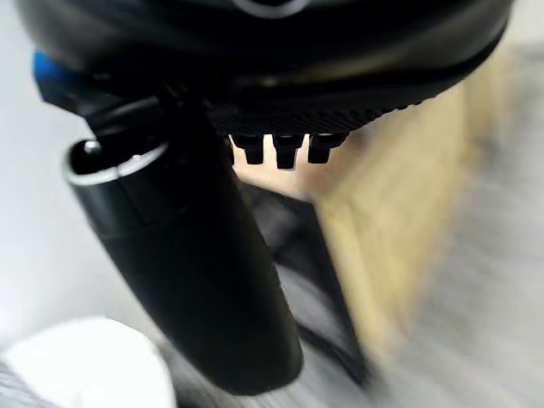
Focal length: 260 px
> What distance is the surface at column 196, row 266 from the camera at in cm?
6.4 centimetres
> Please report the distance between the lens and the surface at column 178, row 318. Report lengths in cm.
6.9 centimetres
> Distance of the surface at column 20, row 308 from the lens in cm?
71.4 centimetres
> Check which of the surface at column 43, row 54 and the surface at column 68, row 299 is farther from the camera.
the surface at column 68, row 299
> Which object has the greater depth, the surface at column 29, row 47 or the surface at column 293, row 140?
the surface at column 29, row 47
